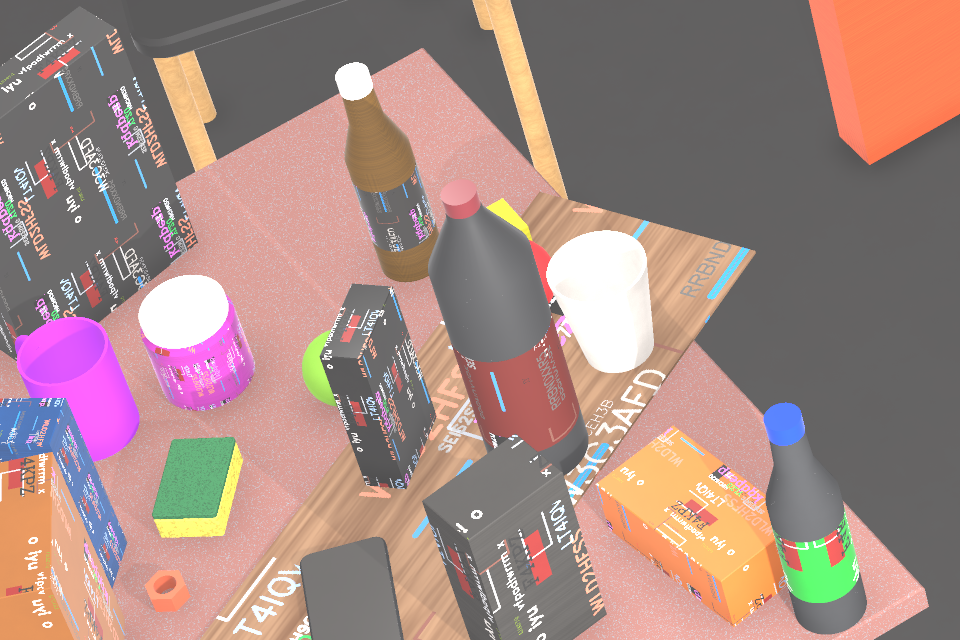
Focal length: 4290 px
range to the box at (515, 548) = 3.4 m
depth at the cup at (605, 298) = 3.8 m
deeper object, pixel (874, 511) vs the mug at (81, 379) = pixel (874, 511)
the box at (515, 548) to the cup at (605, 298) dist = 0.4 m
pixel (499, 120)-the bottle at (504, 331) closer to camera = the bottle at (504, 331)
